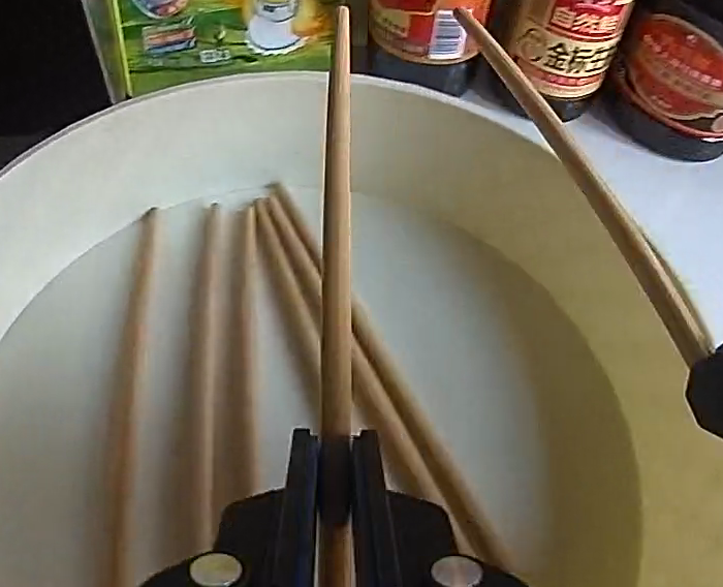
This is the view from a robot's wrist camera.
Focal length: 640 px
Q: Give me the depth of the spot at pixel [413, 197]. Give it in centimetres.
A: 26.7
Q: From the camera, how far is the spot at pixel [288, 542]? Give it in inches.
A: 3.4
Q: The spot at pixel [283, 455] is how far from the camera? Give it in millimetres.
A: 215
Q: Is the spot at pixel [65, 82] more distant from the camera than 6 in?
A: Yes.
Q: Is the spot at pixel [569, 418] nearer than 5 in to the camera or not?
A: No.
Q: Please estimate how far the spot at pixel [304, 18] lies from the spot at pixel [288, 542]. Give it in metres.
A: 0.294
